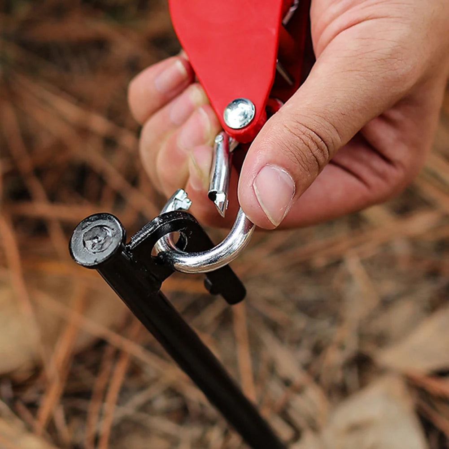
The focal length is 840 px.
Input: Distance of the metal ring seen at (211, 255) from the lens?
Output: 26.5 centimetres.
Input: Which is closer: the spot at pixel (243, 24), the spot at pixel (346, 152)?
Output: The spot at pixel (243, 24).
Input: Less than 90 centimetres between the lens and the spot at pixel (407, 163)? Answer yes or no.
Output: Yes.
Input: Camera distance of the spot at pixel (203, 181)?
Output: 31.4 centimetres.
Input: how far the metal ring seen at (211, 255) from the spot at pixel (243, 24)
Output: 8.9 centimetres.
